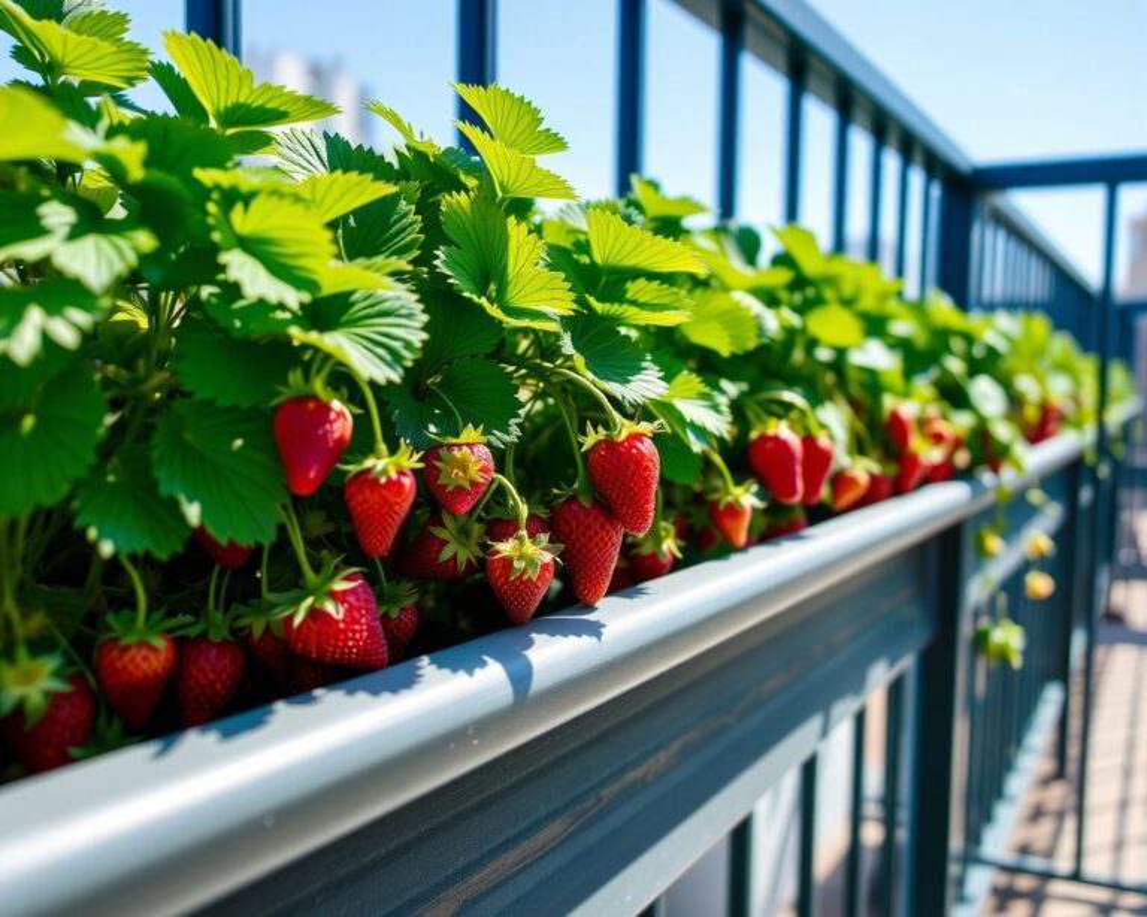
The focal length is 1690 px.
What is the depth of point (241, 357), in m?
0.512
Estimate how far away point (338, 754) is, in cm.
46.6
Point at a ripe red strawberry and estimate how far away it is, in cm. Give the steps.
Pixel: (587, 545)
Edges: (580, 498), (596, 602)
Apparent size = √((596 − 580)² + (602 − 498)²) = 105 px
True size ≈ 3.8 cm
Distance = focal length × true size ÷ apparent size = 1690 × 3.8 ÷ 105 = 61.2 cm
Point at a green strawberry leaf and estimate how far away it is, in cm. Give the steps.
Pixel: (238, 88)
Edges: (165, 44), (327, 117)
Apparent size = √((327 − 165)² + (117 − 44)²) = 178 px
True size ≈ 5.8 cm
Distance = focal length × true size ÷ apparent size = 1690 × 5.8 ÷ 178 = 55.1 cm
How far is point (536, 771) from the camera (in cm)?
62.6
